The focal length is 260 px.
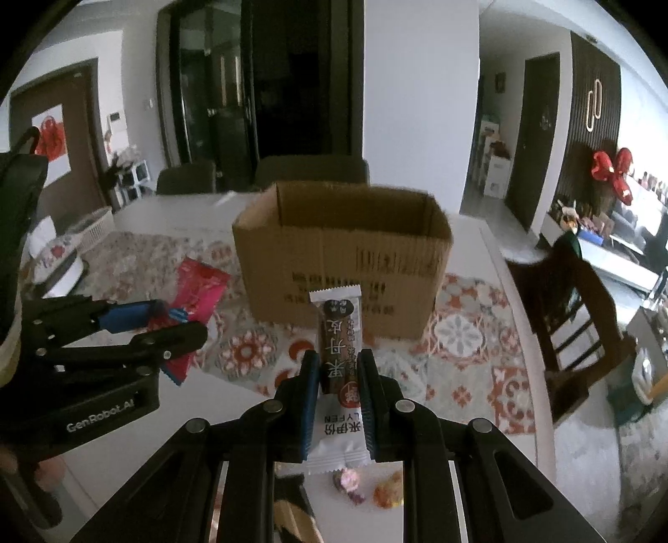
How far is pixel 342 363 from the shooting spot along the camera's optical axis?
0.11m

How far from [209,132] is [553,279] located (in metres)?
2.08

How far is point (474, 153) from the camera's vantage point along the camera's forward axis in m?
3.05

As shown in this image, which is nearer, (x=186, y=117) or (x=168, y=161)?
(x=186, y=117)

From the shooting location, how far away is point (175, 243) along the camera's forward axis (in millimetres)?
529

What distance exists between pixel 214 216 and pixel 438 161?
1142 mm

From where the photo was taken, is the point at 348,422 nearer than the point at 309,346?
Yes

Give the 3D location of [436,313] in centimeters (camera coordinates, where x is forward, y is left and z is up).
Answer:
(35.8, -14.5, -3.8)

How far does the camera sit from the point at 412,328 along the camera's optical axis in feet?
0.99

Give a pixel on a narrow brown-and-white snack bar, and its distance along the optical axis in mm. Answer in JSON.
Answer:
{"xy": [338, 355], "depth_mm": 115}

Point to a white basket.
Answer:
(94,228)

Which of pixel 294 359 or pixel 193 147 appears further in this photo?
pixel 193 147

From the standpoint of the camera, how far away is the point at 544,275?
493 mm

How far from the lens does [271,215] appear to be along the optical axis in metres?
0.35

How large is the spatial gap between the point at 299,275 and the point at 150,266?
418 millimetres

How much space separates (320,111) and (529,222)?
7.689 feet

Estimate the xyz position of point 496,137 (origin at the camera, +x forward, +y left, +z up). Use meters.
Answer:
(2.671, -2.242, 2.123)

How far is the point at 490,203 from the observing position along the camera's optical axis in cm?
272.0

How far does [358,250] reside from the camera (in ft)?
0.79

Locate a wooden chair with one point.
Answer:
(572,318)
